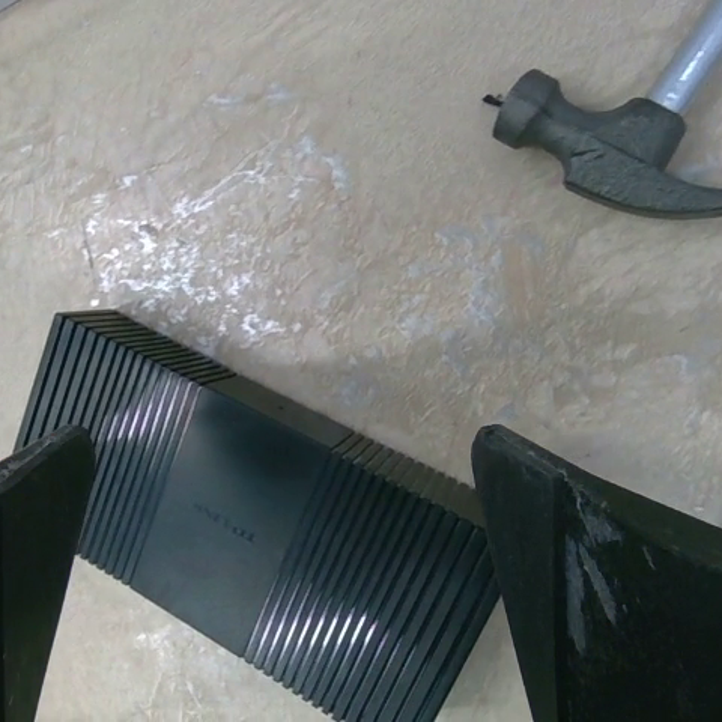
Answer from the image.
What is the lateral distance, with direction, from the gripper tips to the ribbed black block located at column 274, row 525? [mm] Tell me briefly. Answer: 2 mm to the left or so.
